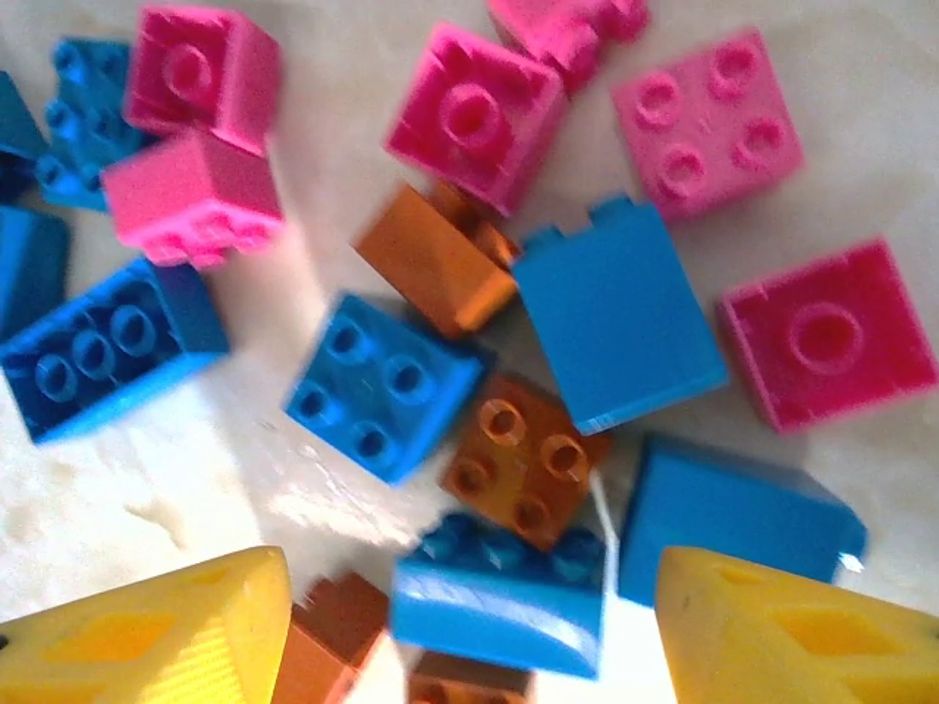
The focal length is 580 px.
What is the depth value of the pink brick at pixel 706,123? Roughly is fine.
From where the picture was taken, the pink brick at pixel 706,123 is about 12 centimeters away.
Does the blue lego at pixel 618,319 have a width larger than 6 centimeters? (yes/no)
No
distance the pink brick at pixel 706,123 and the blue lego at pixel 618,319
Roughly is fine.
The segment joining the pink brick at pixel 706,123 and the blue lego at pixel 618,319 has a length of 5 centimeters.
